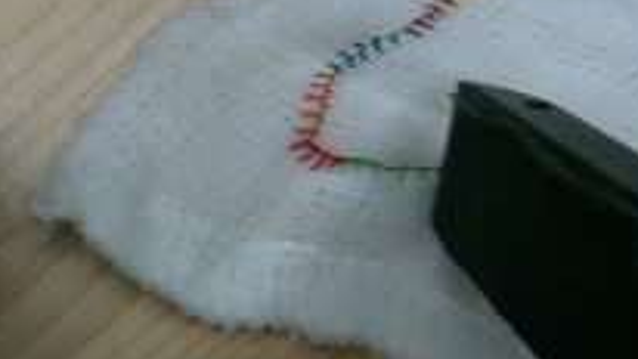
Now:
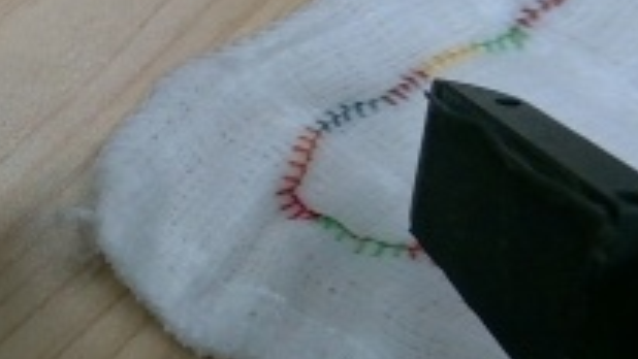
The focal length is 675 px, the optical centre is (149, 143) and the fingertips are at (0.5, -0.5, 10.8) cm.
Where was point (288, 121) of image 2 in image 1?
[295, 70]
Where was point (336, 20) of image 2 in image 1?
out of view
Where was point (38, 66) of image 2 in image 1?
out of view
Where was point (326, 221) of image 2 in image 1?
[355, 162]
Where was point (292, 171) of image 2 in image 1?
[306, 123]
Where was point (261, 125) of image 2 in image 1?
[265, 78]
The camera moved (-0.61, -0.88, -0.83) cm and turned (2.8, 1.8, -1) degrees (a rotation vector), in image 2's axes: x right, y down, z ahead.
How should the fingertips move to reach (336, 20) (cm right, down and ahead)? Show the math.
In image 1: out of view, so can't triangulate
Depth: about 13.2 cm
Right of the camera = (x - centre x) * depth / focal length = (336 - 149) * 13.2 / 675 = 3.7 cm
Down from the camera = (y - centre y) * depth / focal length = (20 - 143) * 13.2 / 675 = -2.4 cm
Offset = (right, down, depth) - fingertips = (3.7, -2.4, 13.2) - (0.5, -0.5, 10.8) = (3.2, -1.9, 2.4) cm
Between the fingers? no
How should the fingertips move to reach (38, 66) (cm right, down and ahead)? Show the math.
In image 1: out of view, so can't triangulate
Depth: about 12.4 cm
Right of the camera = (x - centre x) * depth / focal length = (38 - 149) * 12.4 / 675 = -2.0 cm
Down from the camera = (y - centre y) * depth / focal length = (66 - 143) * 12.4 / 675 = -1.4 cm
Offset = (right, down, depth) - fingertips = (-2.0, -1.4, 12.4) - (0.5, -0.5, 10.8) = (-2.5, -0.9, 1.6) cm
Between the fingers? no
